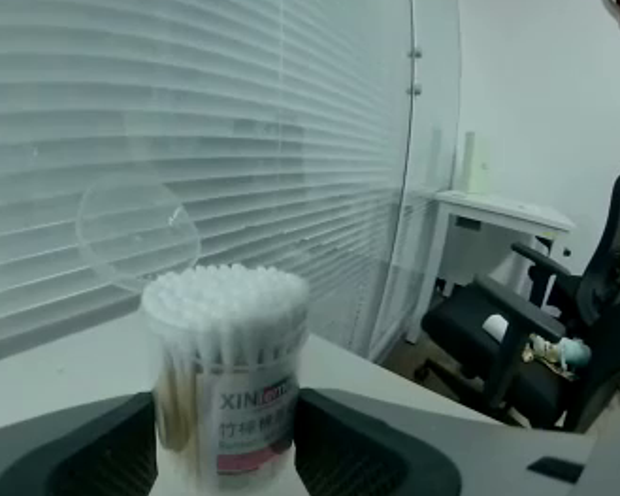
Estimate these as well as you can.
How far does the camera sit from pixel (411, 21)? Roughly is fine.
Answer: It's 668 millimeters away.
How far does pixel (430, 244) lie from the point of view of this shot? Roughly is fine.
Answer: Depth: 1325 millimeters.
Between pixel (302, 195) and pixel (228, 127), what's closest to the camera?
Answer: Pixel (228, 127), it seems.
Next: depth of pixel (123, 117) minus depth of pixel (48, 153). Roughly is fine.
Answer: About 44 millimeters.
In this picture, how far from the camera is pixel (110, 297)? Roughly is fine.
Answer: Close to 206 millimeters.
Estimate how far pixel (430, 244) lies from pixel (48, 153) in the physical scene. Roughly is fine.
Answer: ~1392 millimeters
